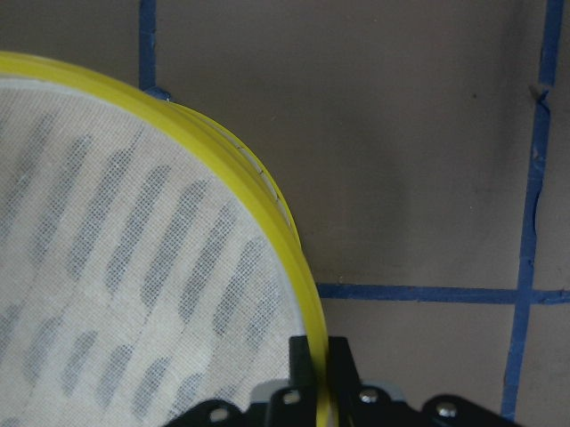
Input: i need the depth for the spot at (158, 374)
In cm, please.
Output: Looks like 17.6 cm.
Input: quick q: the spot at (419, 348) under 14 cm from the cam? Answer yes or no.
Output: No.
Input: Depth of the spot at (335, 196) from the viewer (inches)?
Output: About 10.3 in from the camera.
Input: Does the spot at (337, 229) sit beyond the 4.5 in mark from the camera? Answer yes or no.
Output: Yes.
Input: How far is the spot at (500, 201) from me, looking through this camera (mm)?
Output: Approximately 260 mm.
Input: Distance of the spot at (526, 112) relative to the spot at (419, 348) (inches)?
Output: 6.4 in
